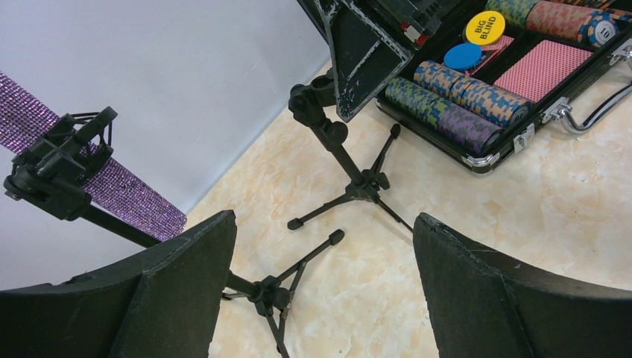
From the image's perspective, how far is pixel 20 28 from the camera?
40.0 cm

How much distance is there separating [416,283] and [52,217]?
0.550 meters

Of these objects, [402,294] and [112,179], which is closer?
[112,179]

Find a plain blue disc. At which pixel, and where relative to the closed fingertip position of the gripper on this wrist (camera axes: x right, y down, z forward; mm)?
[463,56], offset (201, -193, 304)

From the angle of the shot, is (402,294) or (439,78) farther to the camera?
(439,78)

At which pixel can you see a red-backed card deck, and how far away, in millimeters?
(548, 68), 383 millimeters

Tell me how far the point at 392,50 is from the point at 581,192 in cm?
25.3

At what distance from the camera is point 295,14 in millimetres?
617

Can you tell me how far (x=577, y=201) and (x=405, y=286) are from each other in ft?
0.625

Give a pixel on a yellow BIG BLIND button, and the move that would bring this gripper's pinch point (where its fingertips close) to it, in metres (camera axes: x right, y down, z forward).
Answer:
(484, 27), offset (0.232, -0.233, 0.303)

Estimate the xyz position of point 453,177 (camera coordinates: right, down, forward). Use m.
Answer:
(0.161, -0.002, 0.391)

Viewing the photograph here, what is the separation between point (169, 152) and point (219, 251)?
50.8cm

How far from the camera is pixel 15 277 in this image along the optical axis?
50.1 cm

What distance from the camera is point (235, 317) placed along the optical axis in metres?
0.430

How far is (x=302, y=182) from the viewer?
0.508 meters

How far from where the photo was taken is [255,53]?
0.599 metres

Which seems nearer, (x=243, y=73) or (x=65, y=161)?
(x=65, y=161)

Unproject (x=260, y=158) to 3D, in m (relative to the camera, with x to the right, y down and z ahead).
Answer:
(-0.111, -0.038, 0.590)

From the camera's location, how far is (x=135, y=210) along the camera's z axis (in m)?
0.286

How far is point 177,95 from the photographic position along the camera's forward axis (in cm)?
54.5
